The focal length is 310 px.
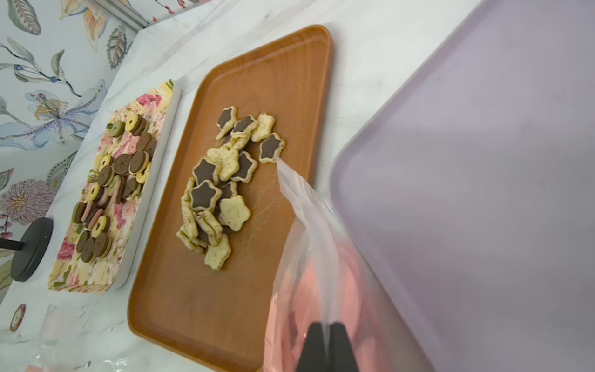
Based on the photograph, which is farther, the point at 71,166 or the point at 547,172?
the point at 71,166

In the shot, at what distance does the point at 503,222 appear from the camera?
0.543 feet

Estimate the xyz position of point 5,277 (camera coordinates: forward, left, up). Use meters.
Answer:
(0.726, 0.603, -0.175)

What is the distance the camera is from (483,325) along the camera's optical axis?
15.8 cm

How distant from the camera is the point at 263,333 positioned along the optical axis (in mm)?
248

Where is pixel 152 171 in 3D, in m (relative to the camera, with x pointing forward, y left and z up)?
(0.446, 0.193, 0.021)

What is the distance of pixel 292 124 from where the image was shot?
12.09 inches

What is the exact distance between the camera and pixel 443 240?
183 mm

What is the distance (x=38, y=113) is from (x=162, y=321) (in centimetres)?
63.1

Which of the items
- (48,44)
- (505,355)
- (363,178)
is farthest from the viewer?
(48,44)

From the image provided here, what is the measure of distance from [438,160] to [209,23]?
47.1cm

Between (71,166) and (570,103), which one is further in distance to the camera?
(71,166)

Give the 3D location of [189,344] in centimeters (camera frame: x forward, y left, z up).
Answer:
(29.8, 9.5, -13.1)

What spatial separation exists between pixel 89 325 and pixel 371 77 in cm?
44.2

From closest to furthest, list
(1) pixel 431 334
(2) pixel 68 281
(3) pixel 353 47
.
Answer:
(1) pixel 431 334
(3) pixel 353 47
(2) pixel 68 281

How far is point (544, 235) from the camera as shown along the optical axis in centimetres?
15.2

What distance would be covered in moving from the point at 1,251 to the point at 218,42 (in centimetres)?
63.1

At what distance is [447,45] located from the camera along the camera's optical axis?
8.56 inches

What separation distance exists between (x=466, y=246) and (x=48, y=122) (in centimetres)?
86.4

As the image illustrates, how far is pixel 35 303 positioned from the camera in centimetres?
57.0

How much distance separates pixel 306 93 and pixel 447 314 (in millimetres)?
220

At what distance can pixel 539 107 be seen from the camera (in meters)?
0.170

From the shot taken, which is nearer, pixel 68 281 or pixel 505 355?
pixel 505 355
